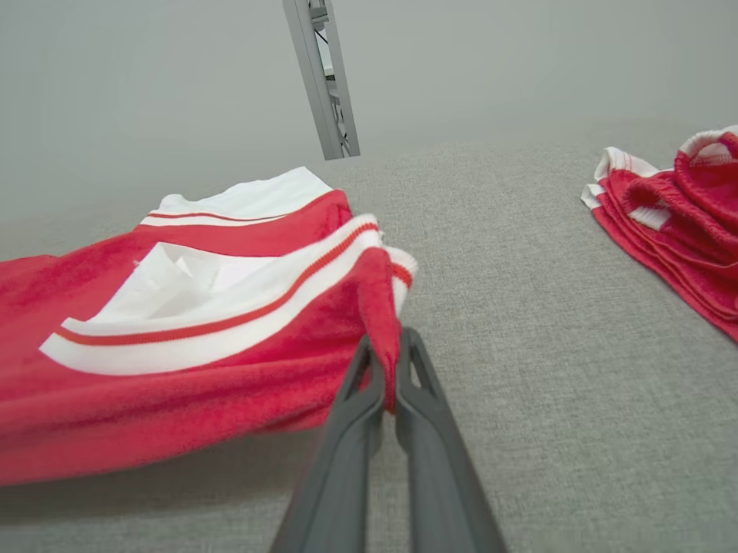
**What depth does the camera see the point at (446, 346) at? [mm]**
That's 176 mm.

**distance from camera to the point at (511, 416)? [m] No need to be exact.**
0.15 m or so.

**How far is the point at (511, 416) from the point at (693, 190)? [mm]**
About 163 mm, straight-line.

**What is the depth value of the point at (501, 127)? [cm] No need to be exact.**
It's roughly 68 cm from the lens.

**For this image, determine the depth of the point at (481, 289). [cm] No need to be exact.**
Its depth is about 20 cm.

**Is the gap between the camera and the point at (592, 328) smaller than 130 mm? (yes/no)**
No

